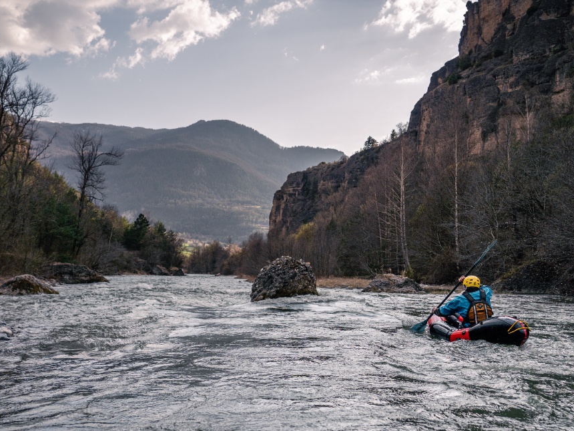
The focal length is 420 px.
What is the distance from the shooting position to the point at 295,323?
9.84 metres

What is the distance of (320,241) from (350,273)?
8.82 m

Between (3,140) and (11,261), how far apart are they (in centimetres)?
667

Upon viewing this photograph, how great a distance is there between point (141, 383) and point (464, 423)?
3.22 metres

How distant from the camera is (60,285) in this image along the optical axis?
22.9m

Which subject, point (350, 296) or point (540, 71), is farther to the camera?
point (540, 71)

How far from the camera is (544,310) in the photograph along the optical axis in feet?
39.9

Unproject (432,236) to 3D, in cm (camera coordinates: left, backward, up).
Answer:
(-1009, -2929, -144)

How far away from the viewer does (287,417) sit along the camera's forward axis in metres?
3.53

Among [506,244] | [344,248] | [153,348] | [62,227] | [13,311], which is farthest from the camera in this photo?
[344,248]

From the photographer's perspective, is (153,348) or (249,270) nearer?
(153,348)

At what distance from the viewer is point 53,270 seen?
87.0 feet

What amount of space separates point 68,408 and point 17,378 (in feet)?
4.98

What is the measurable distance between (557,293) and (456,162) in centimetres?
1156

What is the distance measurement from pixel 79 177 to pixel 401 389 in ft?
114

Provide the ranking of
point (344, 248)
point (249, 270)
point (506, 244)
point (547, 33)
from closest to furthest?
point (506, 244), point (344, 248), point (547, 33), point (249, 270)

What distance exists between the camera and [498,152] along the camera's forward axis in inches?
1163

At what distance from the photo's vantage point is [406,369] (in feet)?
17.7

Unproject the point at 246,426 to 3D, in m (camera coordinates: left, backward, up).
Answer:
(0.32, -3.31, -1.67)

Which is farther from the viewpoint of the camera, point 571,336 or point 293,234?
point 293,234

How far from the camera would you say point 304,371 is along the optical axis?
17.0ft

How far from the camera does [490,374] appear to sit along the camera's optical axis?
5.14m

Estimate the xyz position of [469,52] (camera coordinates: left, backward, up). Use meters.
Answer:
(-29.32, -68.10, 26.18)
